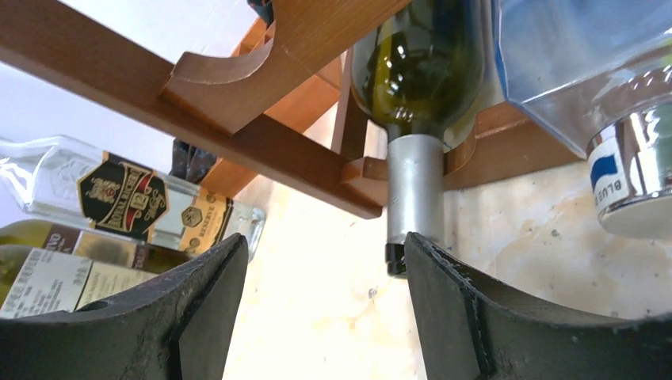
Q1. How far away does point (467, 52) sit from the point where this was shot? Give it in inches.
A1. 6.5 in

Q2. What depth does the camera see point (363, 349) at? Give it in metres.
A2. 0.208 m

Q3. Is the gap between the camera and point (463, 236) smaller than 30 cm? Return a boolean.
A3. True

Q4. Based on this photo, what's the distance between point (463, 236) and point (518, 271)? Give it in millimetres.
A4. 35 mm

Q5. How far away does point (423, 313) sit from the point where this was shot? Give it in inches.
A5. 4.7 in

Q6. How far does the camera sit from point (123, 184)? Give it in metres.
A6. 0.284 m

